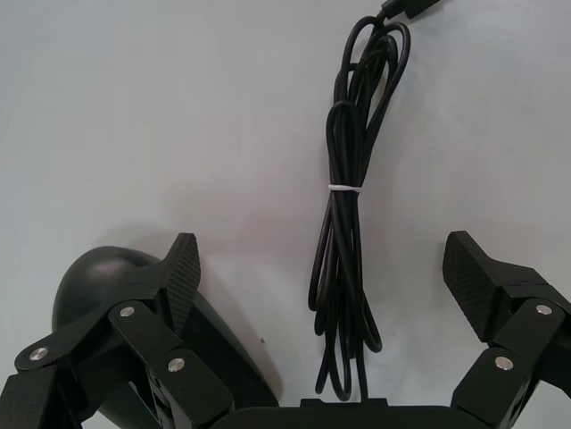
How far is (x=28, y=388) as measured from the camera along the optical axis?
8.3cm

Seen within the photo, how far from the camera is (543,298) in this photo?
0.347ft

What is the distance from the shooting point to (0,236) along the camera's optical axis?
20.2 cm

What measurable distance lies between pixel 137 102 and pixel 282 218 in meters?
0.087

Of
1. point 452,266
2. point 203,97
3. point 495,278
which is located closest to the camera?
point 495,278

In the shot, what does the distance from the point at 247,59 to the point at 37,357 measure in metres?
0.134

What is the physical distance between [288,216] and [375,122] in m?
0.053

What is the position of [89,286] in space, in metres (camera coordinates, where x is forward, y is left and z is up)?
(0.175, 0.088, -0.032)

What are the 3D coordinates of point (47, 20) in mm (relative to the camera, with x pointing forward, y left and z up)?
(190, 115, 94)

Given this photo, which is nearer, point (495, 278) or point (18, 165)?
point (495, 278)

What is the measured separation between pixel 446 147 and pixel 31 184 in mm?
197

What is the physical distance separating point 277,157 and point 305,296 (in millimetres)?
61

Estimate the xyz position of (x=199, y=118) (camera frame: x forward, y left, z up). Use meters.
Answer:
(0.176, 0.039, 0.043)

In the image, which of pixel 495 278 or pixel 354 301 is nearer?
pixel 495 278

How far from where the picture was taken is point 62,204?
7.60 inches

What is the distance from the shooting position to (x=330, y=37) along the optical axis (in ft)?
0.530

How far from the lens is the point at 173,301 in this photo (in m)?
0.124

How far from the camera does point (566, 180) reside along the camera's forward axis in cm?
14.5

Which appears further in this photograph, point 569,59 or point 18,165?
point 18,165

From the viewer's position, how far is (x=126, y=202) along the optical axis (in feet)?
0.609

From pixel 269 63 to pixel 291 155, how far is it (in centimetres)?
4.1

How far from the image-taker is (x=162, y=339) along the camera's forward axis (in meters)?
0.094

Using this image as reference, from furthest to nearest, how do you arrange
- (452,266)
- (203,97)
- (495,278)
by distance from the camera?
(203,97)
(452,266)
(495,278)
